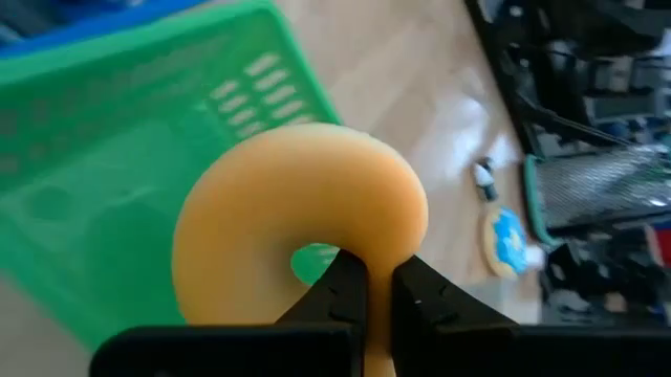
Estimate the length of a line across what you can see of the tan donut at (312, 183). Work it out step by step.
Physical size ≈ 5.8 cm
Opposite edges: (186, 201), (398, 263)
Size in pixels = sqrt((398 - 186)^2 + (263 - 201)^2) = 221 px
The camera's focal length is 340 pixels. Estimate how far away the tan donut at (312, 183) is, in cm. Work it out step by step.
Depth = focal length * physical size / size in pixels = 340 * 5.8 / 221 = 8.9 cm
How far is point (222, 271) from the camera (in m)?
0.088
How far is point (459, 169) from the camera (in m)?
0.390
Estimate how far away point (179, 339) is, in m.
0.036
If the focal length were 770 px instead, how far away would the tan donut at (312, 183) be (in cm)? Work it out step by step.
Depth = focal length * physical size / size in pixels = 770 * 5.8 / 221 = 20.2 cm
